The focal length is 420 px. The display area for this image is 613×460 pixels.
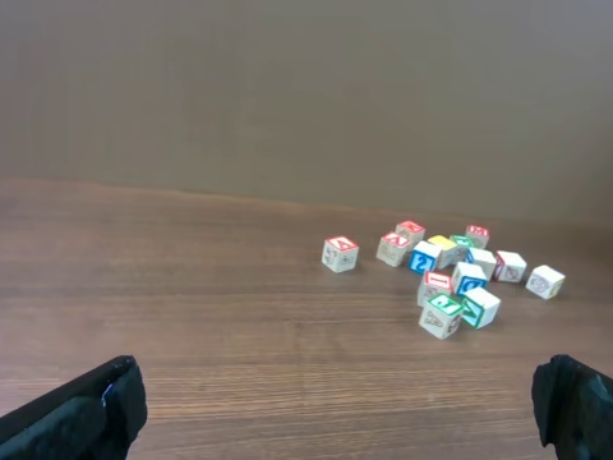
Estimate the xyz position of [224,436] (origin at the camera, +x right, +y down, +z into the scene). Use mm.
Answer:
(-55, 140, 285)

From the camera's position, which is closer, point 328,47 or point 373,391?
point 373,391

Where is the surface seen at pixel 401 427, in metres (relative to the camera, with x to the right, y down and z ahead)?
(0.072, 0.149, 0.306)

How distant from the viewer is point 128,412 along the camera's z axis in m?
0.093

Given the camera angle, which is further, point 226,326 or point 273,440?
point 226,326

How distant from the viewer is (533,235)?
2.191 feet

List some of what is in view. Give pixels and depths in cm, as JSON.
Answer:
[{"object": "cubes", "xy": [471, 279], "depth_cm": 46.4}, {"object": "plain brown wall", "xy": [345, 90], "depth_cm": 57.8}]

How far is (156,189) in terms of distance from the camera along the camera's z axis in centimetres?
61.3

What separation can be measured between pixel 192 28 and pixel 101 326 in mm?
366

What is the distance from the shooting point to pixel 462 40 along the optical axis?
56.2 cm

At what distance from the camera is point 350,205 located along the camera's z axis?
2.186 ft

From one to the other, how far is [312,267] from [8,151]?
42.5 centimetres

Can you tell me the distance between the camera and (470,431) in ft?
1.016

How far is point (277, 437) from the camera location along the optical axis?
28.8 centimetres

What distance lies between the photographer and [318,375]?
343mm

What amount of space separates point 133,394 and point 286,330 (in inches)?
11.73

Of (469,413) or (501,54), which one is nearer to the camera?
(469,413)

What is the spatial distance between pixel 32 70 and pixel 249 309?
402 millimetres
